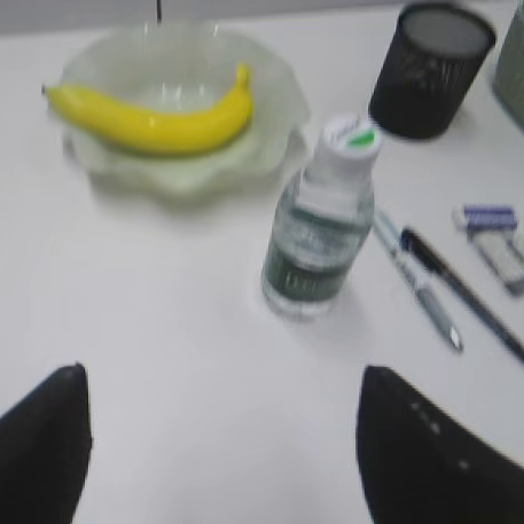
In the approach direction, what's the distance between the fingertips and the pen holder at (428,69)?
0.386 m
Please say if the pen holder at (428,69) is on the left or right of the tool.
right
